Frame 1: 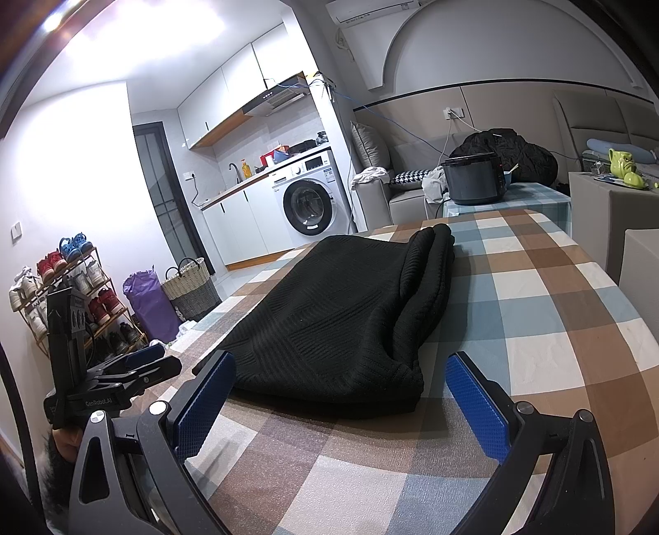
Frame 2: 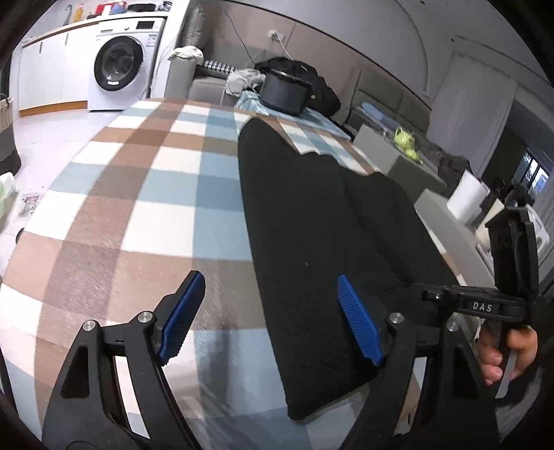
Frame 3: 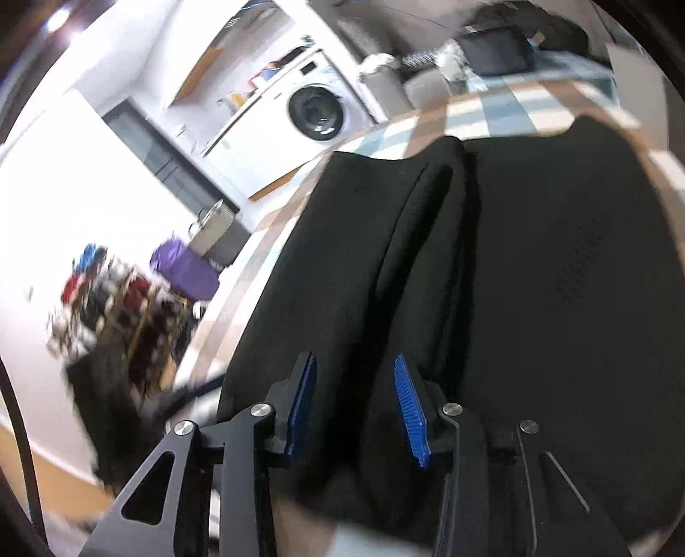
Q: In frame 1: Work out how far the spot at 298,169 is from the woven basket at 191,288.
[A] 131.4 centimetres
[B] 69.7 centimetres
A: A
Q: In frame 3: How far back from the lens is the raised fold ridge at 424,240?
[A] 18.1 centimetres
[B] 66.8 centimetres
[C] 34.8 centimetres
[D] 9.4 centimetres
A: A
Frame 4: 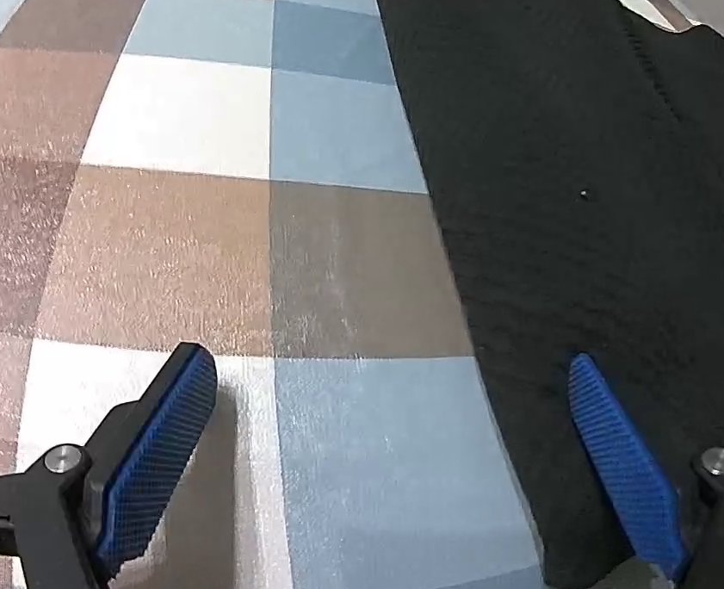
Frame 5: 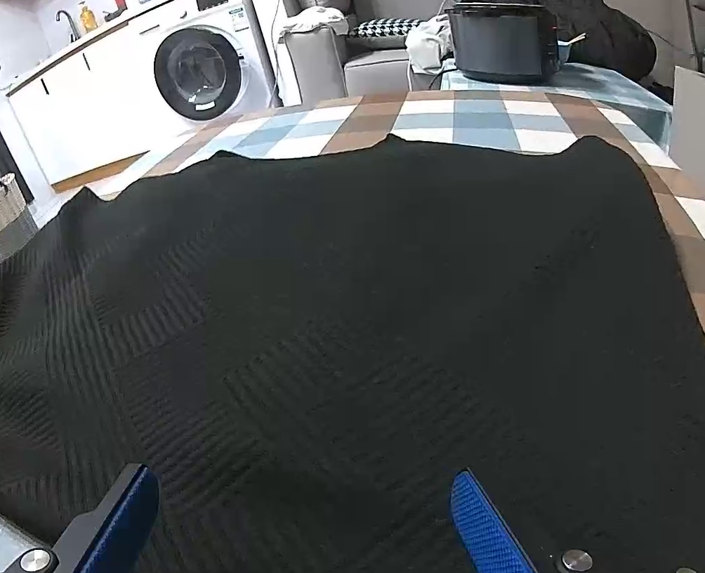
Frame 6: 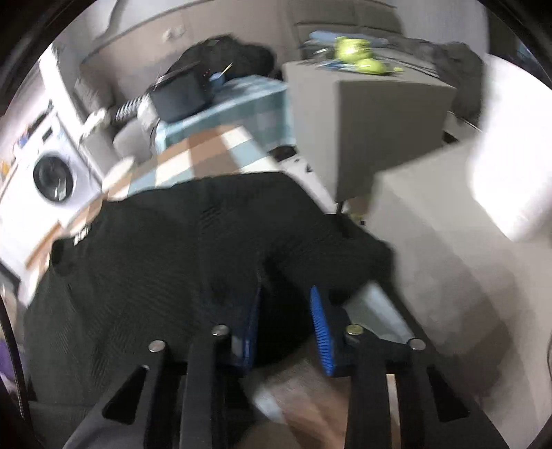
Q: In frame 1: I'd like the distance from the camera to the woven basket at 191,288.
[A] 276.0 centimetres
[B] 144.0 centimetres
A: B
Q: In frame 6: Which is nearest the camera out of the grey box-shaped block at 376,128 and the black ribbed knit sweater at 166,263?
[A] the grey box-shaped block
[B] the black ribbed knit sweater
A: B
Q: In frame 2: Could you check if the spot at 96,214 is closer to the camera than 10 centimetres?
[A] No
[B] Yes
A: A
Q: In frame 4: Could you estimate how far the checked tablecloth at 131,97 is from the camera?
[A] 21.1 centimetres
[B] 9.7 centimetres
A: A
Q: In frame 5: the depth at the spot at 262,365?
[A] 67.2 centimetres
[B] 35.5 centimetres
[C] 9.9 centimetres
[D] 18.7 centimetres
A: D
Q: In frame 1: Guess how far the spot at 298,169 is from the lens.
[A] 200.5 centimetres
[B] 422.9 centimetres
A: A
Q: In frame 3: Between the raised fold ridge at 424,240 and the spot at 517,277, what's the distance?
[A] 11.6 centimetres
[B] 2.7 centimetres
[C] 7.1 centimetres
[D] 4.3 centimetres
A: C
